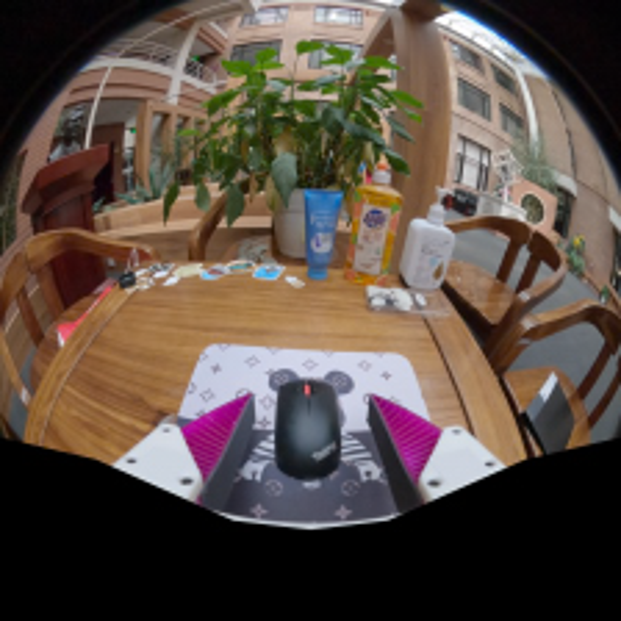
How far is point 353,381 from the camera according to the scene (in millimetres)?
255

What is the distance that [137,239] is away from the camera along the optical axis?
1335 mm

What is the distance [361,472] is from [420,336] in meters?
0.217

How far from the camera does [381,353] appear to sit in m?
0.293

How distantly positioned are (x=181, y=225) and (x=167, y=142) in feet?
16.156

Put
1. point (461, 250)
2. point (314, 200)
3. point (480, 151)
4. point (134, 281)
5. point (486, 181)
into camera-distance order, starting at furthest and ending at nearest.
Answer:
1. point (486, 181)
2. point (480, 151)
3. point (461, 250)
4. point (134, 281)
5. point (314, 200)

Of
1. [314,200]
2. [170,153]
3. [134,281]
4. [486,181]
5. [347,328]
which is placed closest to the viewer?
[347,328]

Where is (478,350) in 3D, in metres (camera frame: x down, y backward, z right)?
(0.062, -0.300, 0.254)

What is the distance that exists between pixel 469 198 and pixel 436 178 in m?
5.527

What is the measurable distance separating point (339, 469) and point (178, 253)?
162.9 centimetres

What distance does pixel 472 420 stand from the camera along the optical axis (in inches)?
8.03

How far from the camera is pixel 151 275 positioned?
422mm

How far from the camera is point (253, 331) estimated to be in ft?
1.030

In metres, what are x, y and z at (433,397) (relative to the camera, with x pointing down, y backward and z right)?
(0.100, -0.236, 0.139)

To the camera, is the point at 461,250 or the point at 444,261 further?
the point at 461,250

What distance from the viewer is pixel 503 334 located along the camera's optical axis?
55.3 centimetres

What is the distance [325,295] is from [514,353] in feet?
1.678

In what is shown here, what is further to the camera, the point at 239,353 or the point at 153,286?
the point at 153,286

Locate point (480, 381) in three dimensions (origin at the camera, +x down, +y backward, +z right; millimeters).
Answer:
(94, -251, 224)

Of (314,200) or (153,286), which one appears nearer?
(314,200)

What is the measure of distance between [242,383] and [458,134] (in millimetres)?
7901

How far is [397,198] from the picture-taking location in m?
0.340

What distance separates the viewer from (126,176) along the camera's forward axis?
3486mm
